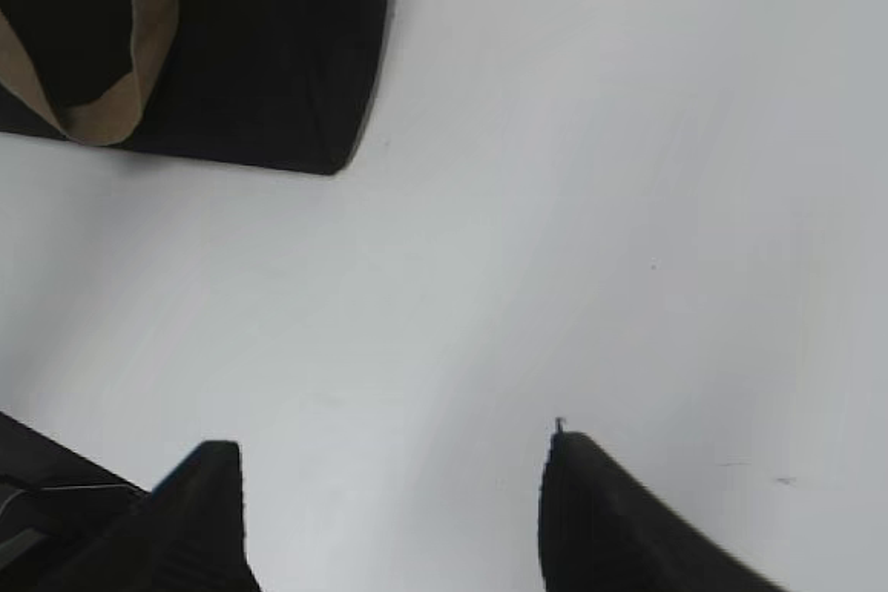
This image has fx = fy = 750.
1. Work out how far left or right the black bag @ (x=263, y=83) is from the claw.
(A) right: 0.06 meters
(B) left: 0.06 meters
B
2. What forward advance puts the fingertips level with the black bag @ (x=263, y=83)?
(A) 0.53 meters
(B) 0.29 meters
B
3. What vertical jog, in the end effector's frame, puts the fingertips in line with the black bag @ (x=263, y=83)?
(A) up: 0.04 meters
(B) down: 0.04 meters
A
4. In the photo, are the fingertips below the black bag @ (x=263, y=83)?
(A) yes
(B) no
A
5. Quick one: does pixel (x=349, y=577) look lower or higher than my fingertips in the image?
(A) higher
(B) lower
B
